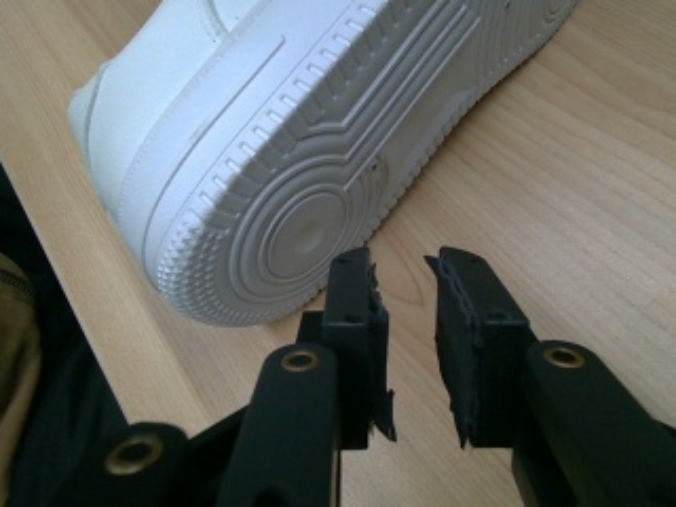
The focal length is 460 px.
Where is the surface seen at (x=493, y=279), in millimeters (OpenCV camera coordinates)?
(29, 5, 83)

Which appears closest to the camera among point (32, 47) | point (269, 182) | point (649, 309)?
point (269, 182)

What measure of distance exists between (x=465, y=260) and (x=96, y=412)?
26.7 centimetres

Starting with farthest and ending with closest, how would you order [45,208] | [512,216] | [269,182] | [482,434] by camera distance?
1. [45,208]
2. [512,216]
3. [269,182]
4. [482,434]

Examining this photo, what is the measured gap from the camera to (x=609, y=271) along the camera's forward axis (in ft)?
0.517

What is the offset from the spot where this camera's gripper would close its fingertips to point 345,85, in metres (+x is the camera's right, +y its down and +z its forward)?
(-0.014, -0.051, 0.010)

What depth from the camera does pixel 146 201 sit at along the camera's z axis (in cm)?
12.7

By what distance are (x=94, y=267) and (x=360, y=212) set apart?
13.9 cm

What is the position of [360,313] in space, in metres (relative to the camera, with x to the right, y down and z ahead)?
(0.004, 0.010, 0.077)

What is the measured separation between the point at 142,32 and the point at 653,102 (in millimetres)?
189

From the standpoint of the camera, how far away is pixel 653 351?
0.475 ft

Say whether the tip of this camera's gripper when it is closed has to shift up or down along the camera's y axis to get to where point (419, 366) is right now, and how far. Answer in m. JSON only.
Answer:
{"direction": "down", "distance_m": 0.034}

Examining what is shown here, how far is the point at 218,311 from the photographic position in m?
0.144

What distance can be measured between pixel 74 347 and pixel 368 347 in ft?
0.938

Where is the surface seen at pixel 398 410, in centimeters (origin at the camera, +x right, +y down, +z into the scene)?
(2.1, 5.5, 16.0)

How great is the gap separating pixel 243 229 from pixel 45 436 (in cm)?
23.9

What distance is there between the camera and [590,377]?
0.063 meters

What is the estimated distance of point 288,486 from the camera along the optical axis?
0.049 m

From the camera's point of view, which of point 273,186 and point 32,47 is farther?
point 32,47

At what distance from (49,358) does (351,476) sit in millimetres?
236

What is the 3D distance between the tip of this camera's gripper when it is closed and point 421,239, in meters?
0.073

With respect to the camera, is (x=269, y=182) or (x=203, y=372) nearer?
(x=269, y=182)

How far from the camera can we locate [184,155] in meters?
0.121

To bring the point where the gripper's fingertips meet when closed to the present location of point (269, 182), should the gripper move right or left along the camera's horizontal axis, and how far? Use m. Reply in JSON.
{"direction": "left", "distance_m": 0.034}

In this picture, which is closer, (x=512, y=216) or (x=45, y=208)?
(x=512, y=216)

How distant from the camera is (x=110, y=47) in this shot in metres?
0.283

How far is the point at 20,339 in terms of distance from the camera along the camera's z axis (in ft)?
0.962
